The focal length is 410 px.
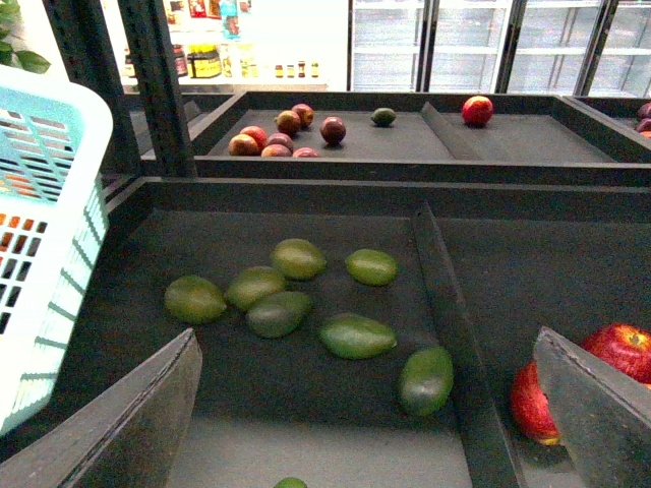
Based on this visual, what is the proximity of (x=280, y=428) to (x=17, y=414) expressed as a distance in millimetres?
254

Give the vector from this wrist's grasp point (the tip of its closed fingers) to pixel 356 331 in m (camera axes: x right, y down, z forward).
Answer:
(0.031, 0.084, 0.417)

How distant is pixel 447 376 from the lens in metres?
0.466

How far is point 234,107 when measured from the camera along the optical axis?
56.54 inches

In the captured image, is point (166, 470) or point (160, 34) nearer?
point (166, 470)

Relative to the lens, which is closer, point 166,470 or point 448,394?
point 166,470

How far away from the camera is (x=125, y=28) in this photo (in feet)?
2.468

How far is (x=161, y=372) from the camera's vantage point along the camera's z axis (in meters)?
0.081

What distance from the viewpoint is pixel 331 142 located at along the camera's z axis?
4.059 ft

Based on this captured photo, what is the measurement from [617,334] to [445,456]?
24.2 centimetres

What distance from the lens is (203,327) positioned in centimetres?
58.7

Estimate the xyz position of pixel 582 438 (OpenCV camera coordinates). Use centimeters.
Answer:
(5.4, 4.0, 8.4)

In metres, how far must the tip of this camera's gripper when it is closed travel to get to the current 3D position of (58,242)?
0.263

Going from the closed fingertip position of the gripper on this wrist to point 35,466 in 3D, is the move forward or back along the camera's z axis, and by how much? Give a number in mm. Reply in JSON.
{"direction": "back", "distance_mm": 41}

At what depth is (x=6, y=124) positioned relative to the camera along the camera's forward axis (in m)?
0.358

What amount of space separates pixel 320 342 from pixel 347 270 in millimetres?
155

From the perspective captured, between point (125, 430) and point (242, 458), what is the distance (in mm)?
416

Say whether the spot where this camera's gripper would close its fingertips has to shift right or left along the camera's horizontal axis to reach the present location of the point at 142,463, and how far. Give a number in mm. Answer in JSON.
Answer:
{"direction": "left", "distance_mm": 42}

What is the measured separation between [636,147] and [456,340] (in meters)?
0.913

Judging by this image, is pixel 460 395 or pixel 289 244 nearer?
pixel 460 395

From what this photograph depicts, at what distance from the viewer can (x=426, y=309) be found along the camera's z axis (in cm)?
62.4

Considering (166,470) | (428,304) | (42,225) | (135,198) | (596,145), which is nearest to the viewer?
(166,470)

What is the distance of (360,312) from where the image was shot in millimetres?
617

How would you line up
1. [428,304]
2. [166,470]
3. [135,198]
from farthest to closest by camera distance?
1. [135,198]
2. [428,304]
3. [166,470]

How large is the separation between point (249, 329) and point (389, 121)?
103.6 cm

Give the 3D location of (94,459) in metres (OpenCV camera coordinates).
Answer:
(-0.035, 0.032, 0.061)

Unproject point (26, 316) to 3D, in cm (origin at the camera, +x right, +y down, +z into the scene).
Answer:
(-19.5, 4.4, 26.2)
